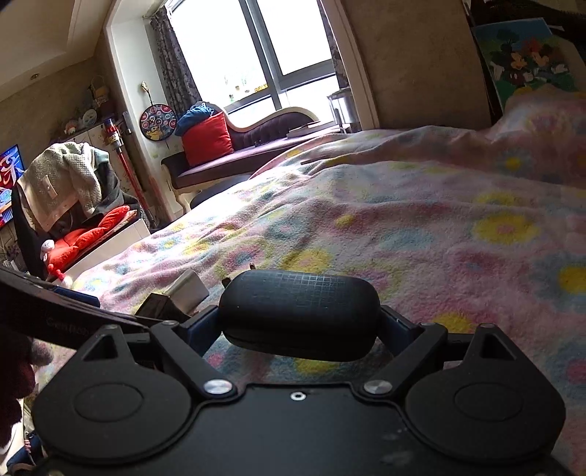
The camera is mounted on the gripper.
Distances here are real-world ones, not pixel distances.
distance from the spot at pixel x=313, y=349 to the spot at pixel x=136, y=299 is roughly 29.8 centimetres
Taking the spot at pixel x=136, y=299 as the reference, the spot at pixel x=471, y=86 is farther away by 20.7 centimetres.
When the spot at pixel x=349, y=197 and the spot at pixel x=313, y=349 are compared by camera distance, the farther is the spot at pixel x=349, y=197.
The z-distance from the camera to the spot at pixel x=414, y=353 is 7.0 centimetres.
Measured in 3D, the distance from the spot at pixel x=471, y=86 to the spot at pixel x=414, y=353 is 74.0 centimetres.
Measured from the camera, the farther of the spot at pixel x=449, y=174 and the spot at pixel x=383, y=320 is the spot at pixel x=449, y=174.
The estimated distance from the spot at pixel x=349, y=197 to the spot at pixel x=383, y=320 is 25.5 centimetres.
